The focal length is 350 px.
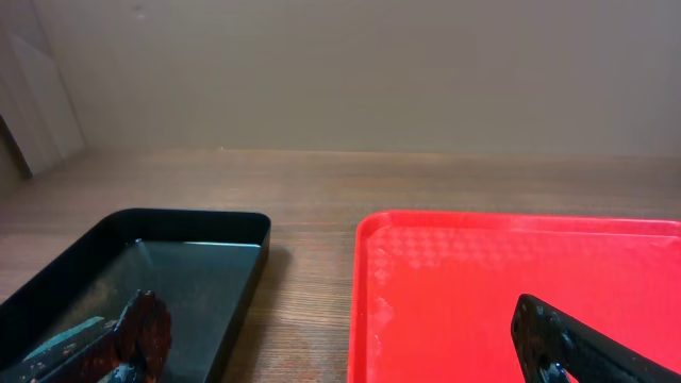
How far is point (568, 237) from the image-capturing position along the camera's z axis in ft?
1.298

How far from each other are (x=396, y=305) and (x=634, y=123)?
0.540 meters

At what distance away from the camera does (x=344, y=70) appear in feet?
1.810

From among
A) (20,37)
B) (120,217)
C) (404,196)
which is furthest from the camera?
(20,37)

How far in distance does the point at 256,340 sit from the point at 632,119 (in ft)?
2.144

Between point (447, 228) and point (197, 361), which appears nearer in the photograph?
point (197, 361)

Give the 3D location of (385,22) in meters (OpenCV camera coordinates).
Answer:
(0.067, -0.253, 0.511)

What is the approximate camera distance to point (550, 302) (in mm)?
316

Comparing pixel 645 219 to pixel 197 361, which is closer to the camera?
pixel 197 361

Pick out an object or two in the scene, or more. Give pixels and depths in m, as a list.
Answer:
- red tray [511, 278]: 0.343 m
- black tray [182, 265]: 0.366 m

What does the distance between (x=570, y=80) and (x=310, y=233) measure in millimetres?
469

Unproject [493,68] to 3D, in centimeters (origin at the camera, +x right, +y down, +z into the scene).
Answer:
(23.6, -19.3, 53.2)

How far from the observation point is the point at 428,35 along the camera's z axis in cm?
51.5

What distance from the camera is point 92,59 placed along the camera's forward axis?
57.7 centimetres

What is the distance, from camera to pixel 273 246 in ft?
1.292

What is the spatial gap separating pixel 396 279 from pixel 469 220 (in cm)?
13.2

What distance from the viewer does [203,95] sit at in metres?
0.595

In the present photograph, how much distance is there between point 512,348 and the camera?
276 mm
